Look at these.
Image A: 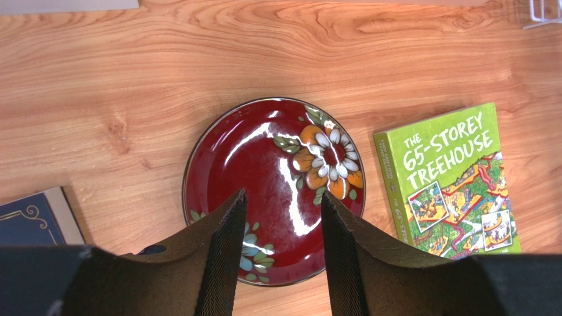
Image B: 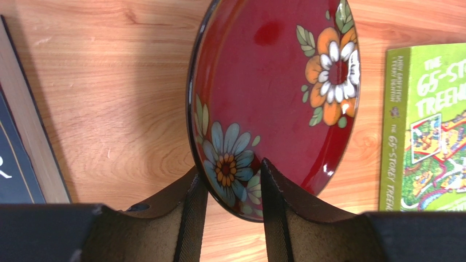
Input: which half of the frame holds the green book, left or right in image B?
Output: right
